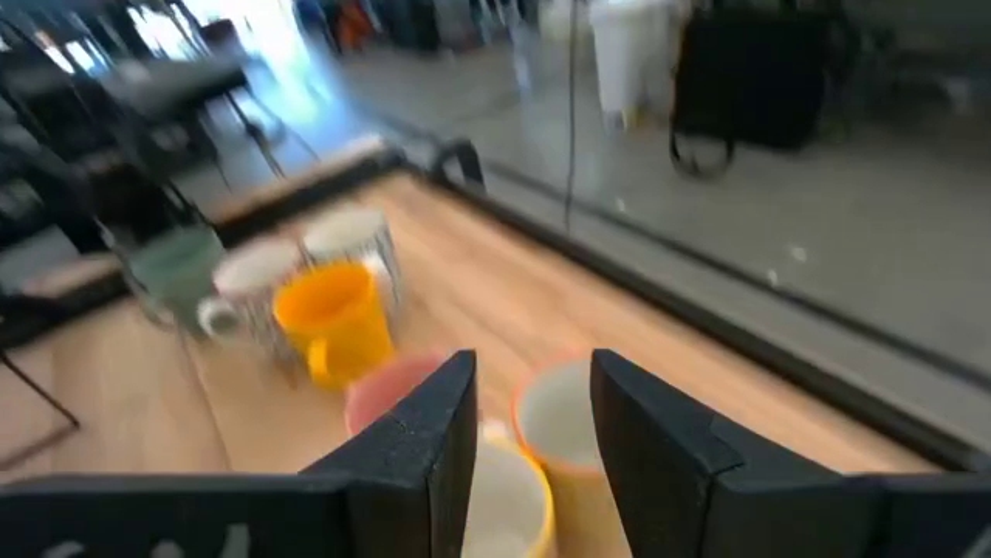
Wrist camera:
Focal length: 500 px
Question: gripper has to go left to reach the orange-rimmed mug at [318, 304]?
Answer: Yes

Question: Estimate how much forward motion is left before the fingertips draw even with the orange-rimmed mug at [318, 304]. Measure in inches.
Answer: About 13.5 inches

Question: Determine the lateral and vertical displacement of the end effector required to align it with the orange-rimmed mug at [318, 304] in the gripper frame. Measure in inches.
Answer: Left 7.2 inches / down 5.2 inches

